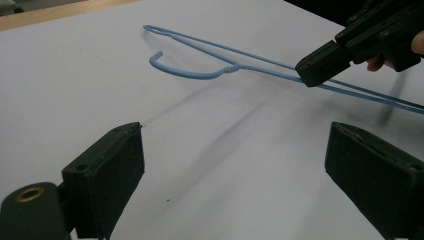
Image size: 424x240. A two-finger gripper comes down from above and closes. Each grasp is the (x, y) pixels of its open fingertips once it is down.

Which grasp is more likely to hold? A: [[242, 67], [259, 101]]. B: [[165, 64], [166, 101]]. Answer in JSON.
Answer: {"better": "B", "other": "misses"}

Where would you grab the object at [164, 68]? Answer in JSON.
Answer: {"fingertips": [[188, 70], [202, 96]]}

